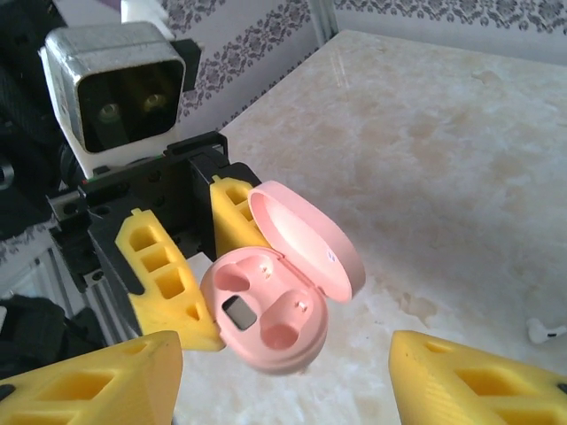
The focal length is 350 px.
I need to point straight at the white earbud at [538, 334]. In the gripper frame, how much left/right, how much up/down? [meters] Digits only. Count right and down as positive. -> [0.23, 0.16]
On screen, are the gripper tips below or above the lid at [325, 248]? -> below
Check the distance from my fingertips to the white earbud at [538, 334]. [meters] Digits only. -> 0.33
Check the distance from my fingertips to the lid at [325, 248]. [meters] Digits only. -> 0.04
